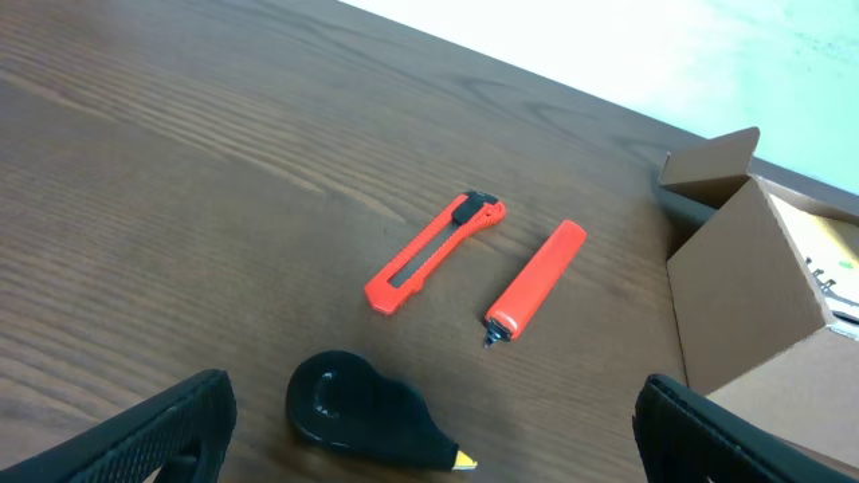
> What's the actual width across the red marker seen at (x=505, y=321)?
Around 2.1 cm.
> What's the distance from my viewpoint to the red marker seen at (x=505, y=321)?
Around 25.2 cm.
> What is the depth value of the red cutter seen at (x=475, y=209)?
Around 32.6 cm.
